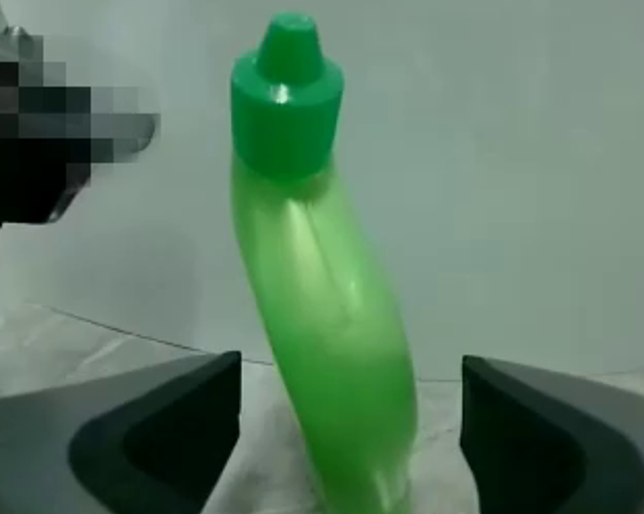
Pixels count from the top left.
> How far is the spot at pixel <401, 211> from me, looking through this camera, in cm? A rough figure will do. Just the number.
21
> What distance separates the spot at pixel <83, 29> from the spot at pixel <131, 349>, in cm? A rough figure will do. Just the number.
36
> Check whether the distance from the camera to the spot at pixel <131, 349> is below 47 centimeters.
yes
